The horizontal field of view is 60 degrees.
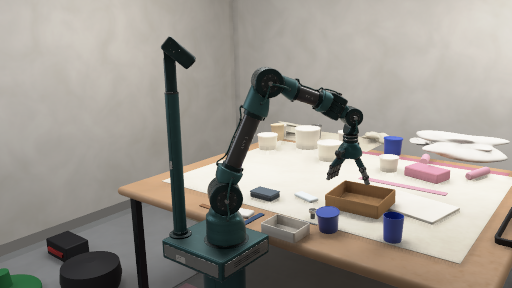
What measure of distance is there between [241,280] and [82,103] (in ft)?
9.104

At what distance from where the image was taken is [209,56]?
507.1 cm

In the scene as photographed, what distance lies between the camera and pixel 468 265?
5.523ft

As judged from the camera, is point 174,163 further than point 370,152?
No

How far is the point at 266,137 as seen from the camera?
3.313 m

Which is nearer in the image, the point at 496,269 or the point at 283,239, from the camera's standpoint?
the point at 496,269

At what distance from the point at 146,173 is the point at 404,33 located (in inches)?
112.22

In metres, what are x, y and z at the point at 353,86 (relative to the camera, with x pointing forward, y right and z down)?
(4.521, 0.985, -0.581)

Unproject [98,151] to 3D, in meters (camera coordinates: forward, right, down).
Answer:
(4.104, -1.445, 0.069)

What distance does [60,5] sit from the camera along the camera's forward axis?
11.952 feet

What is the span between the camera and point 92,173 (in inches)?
160.83

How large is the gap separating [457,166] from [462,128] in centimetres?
123.3

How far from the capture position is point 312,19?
465.3 centimetres

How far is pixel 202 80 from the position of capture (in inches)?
198.22

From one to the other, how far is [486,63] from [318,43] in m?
1.621

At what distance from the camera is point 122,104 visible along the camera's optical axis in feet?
13.911

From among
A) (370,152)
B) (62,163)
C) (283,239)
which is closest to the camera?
(283,239)

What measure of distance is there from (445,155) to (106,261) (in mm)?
2334

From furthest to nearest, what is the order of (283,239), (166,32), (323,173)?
1. (166,32)
2. (323,173)
3. (283,239)

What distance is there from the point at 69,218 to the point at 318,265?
2.259m

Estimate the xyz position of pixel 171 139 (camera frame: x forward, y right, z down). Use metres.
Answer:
(1.676, -0.317, -0.017)

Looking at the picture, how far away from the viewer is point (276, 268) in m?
3.094
